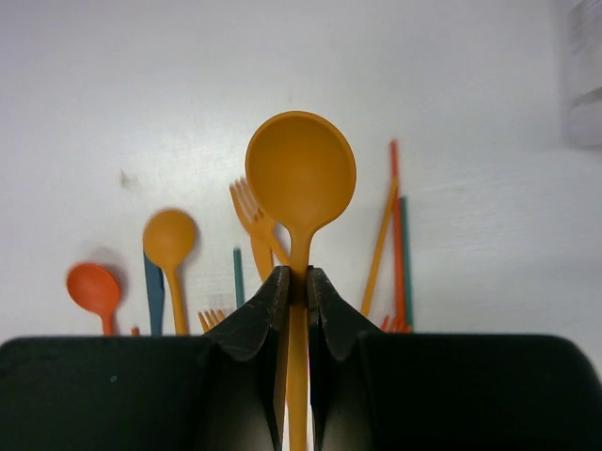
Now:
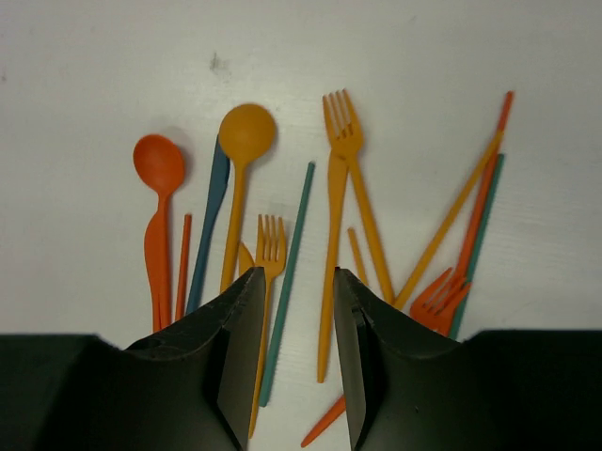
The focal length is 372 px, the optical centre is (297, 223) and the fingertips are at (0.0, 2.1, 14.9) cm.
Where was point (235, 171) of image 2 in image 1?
[167, 276]
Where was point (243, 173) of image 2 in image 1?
[175, 275]
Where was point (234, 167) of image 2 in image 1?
[165, 272]
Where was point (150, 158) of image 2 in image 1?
[83, 285]
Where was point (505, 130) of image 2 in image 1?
[399, 174]
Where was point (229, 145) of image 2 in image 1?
[156, 252]
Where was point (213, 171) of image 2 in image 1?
[147, 281]
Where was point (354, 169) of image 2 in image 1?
[275, 246]
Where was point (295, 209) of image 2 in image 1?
[233, 296]
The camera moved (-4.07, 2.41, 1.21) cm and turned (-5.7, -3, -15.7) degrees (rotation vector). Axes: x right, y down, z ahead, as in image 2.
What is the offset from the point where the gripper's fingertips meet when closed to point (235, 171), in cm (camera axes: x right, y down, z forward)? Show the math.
In image 1: (167, 276)
Lens distortion: small
Corrected for the turn = (167, 276) rotated by (5.7, 3, 15.7) degrees = (185, 205)
Parallax in x = 185 - 235 = -50 px
Pixels from centre = 185 - 297 = -112 px
Depth = (focal length · move right - pixels from centre · move ahead) / parallax = (372 · (-4.07) - (-112) · 1.21) / (-50) = (-1514.04 - (-135.52)) / (-50) = -1378.52 / (-50) = 27.6 cm
Right of the camera = (x - centre x) · depth / focal length = (235 - 297) · 27.6 / 372 = -4.6 cm
Down from the camera = (y - centre y) · depth / focal length = (171 - 223) · 27.6 / 372 = -3.9 cm
From the fingertips = (right, down, depth) - fingertips = (-4.6, -3.9, 27.6) - (0.0, 2.1, 14.9) = (-4.6, -6.0, 12.7) cm
Between the fingers? no
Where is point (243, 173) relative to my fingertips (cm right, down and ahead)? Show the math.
In image 1: (175, 275)
Lens distortion: small
Corrected for the turn = (175, 275) rotated by (5.7, 3, 15.7) degrees = (192, 206)
Parallax in x = 192 - 243 = -51 px
Pixels from centre = 192 - 297 = -105 px
Depth = (focal length · move right - pixels from centre · move ahead) / parallax = (372 · (-4.07) - (-105) · 1.21) / (-51) = (-1514.04 - (-127.05)) / (-51) = -1386.99 / (-51) = 27.2 cm
Right of the camera = (x - centre x) · depth / focal length = (243 - 297) · 27.2 / 372 = -3.9 cm
Down from the camera = (y - centre y) · depth / focal length = (173 - 223) · 27.2 / 372 = -3.7 cm
From the fingertips = (right, down, depth) - fingertips = (-3.9, -3.7, 27.2) - (0.0, 2.1, 14.9) = (-3.9, -5.8, 12.3) cm
Between the fingers? no
